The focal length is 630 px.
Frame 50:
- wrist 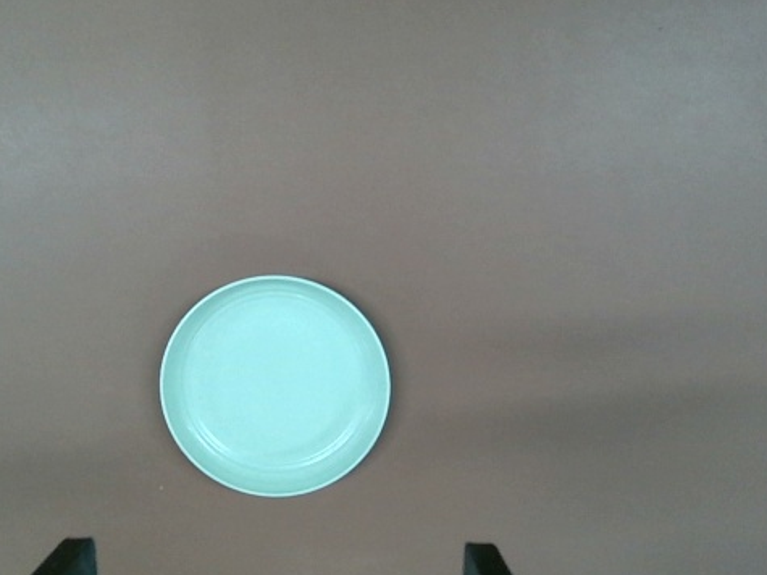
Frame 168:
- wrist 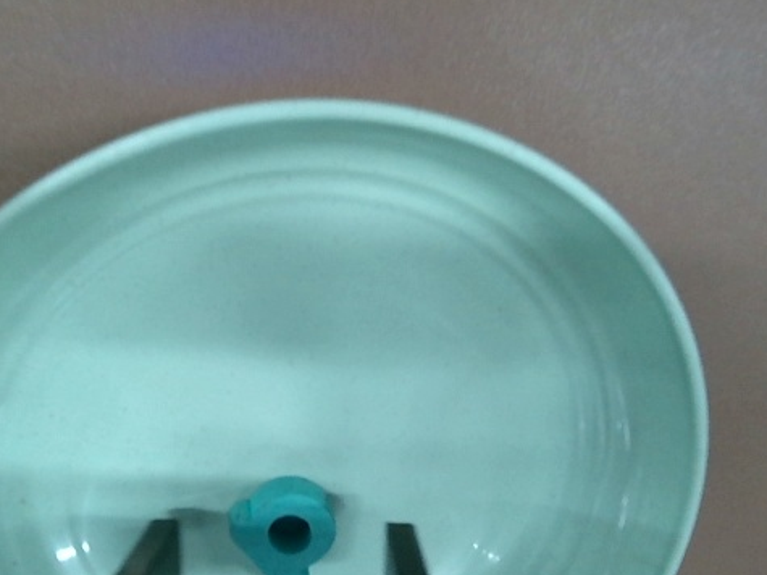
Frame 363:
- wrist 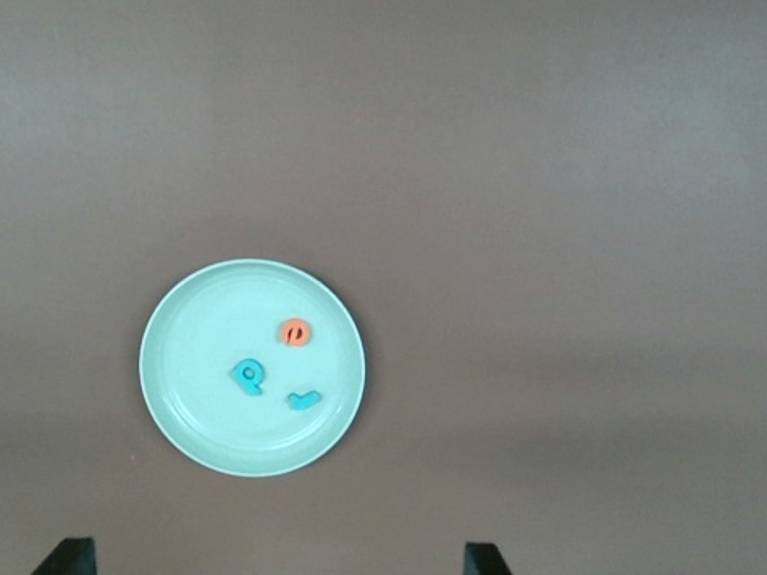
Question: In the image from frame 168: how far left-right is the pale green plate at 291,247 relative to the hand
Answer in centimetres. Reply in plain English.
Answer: Measured left/right from the fingertips, the pale green plate at 291,247 sits 0.3 centimeters right.

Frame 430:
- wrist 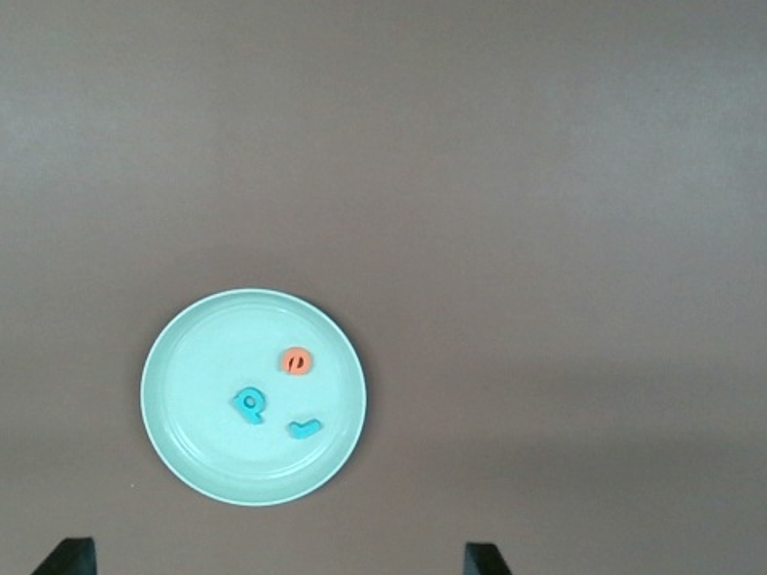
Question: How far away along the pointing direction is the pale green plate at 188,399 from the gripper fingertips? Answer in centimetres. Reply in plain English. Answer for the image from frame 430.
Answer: The fingertips would draw even with the pale green plate at 188,399 after a forward move of 40.5 centimeters.

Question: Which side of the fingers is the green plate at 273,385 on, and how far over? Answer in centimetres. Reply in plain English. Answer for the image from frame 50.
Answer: I need to move sideways to line up with the green plate at 273,385, and the move is 3.3 centimeters left.

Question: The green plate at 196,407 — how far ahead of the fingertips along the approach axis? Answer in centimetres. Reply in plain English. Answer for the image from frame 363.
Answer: The forward offset of the green plate at 196,407 from the gripper's fingertips along the gripper's pointing direction is 41.0 centimeters.

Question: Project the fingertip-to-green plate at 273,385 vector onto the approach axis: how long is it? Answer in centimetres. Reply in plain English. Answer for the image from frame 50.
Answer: Measured along the approach axis, the fingertips are short of the green plate at 273,385 by 39.5 centimeters.

